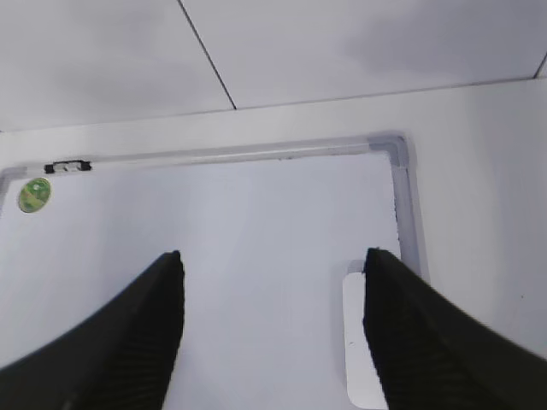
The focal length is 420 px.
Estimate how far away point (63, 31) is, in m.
0.487
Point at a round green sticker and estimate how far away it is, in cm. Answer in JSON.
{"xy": [35, 194], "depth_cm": 62.9}
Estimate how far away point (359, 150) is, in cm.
54.3
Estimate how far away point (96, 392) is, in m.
0.067
